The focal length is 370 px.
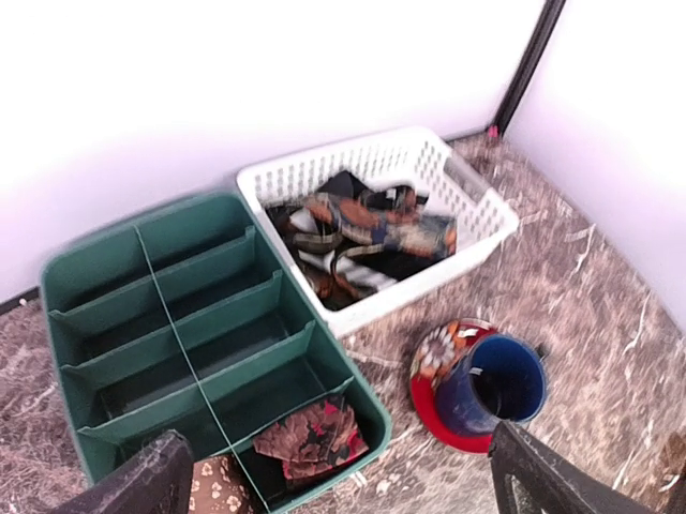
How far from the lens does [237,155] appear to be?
1.449ft

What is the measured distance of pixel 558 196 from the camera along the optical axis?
62.5cm

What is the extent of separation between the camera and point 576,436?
1.140 feet

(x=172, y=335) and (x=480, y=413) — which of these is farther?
(x=172, y=335)

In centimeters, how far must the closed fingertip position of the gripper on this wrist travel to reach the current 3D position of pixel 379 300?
25.1

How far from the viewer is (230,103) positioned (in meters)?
0.380

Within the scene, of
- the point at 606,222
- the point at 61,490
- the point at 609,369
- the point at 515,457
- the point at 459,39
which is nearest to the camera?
the point at 515,457

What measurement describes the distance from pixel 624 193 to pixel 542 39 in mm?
352

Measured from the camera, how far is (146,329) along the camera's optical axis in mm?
358

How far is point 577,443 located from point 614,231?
48.8 cm

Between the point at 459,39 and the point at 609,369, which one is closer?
the point at 609,369

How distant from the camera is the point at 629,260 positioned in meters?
0.596

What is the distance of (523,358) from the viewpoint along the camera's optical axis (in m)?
0.315

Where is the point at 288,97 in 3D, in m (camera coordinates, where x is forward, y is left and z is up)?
(0.419, 0.055, 0.196)

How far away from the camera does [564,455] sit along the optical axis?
0.332 metres

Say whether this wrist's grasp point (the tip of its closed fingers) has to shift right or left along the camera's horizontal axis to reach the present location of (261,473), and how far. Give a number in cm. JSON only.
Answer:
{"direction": "left", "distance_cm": 6.8}

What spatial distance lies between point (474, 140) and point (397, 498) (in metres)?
0.652

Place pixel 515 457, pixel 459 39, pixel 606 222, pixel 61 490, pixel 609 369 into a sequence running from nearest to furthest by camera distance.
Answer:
pixel 515 457
pixel 61 490
pixel 609 369
pixel 459 39
pixel 606 222

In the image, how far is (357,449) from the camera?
0.255 metres

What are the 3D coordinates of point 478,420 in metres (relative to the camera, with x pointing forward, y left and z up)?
(0.283, -0.126, -0.141)

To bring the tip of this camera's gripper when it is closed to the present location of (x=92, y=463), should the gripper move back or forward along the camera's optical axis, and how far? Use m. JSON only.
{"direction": "forward", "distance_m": 0.122}

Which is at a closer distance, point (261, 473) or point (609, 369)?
point (261, 473)

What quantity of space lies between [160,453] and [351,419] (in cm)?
21.3

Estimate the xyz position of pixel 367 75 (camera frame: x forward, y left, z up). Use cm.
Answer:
(46.1, -4.6, 25.1)

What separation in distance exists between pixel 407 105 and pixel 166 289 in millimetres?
450

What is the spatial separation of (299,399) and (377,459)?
98mm

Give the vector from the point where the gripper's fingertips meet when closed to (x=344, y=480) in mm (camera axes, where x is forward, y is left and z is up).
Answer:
(212, -8, -155)
